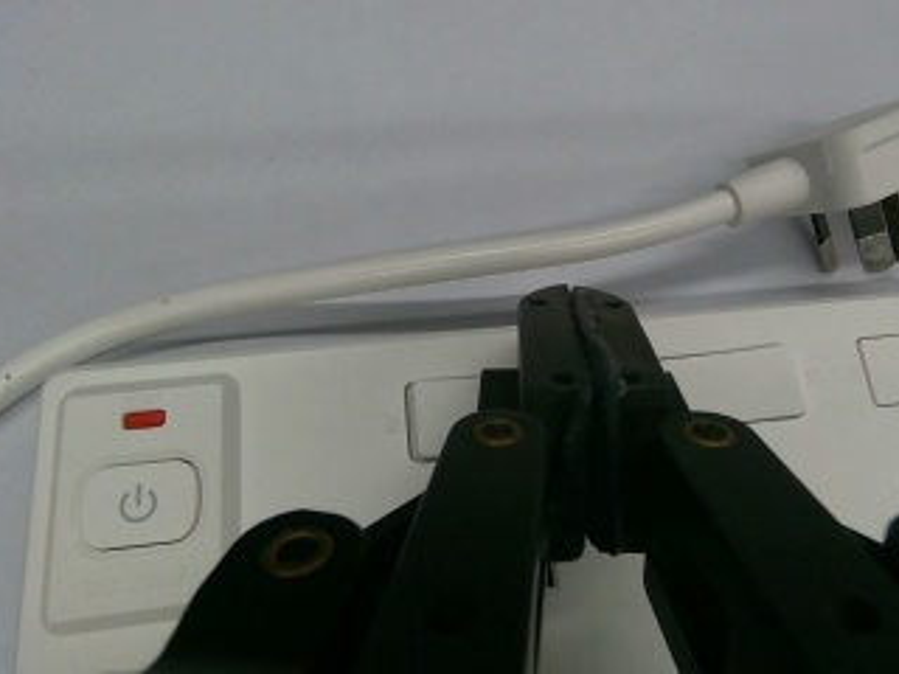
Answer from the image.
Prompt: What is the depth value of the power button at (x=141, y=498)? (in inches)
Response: 3.8 inches

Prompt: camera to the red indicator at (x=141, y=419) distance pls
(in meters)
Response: 0.101 meters

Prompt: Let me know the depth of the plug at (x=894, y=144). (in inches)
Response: 4.8 inches

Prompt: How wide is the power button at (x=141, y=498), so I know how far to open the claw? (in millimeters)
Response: 18 millimeters

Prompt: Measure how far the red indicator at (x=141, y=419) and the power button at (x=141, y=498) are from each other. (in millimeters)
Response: 13 millimeters

